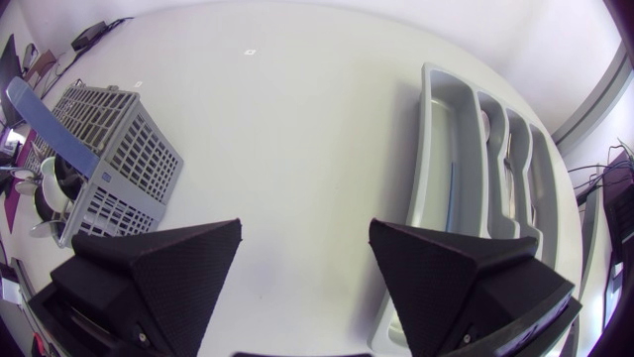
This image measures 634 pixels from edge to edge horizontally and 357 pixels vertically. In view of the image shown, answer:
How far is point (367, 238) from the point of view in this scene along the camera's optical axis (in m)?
0.215

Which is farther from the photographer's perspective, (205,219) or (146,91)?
(146,91)

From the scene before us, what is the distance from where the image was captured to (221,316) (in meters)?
0.173

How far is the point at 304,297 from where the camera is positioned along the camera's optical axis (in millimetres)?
187

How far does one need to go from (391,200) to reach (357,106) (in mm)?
137

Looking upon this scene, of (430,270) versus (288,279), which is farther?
(288,279)

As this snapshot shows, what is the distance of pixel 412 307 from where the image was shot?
0.069 m

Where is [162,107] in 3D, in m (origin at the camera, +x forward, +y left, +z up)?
(0.295, 0.230, 0.094)

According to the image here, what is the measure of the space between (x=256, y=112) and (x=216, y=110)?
2.33 inches

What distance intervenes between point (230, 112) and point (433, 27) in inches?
21.34

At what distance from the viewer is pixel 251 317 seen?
175 millimetres

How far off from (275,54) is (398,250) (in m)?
0.366

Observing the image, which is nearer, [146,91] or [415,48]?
[146,91]

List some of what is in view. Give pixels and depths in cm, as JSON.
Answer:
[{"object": "tray", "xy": [435, 149], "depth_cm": 26.7}, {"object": "basket", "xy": [130, 158], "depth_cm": 15.2}]

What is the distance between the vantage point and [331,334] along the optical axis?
169mm

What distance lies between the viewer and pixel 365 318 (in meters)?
0.176

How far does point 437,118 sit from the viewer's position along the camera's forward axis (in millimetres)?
292

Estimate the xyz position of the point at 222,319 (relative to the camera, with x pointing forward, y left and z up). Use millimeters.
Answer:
(171, 83, -149)
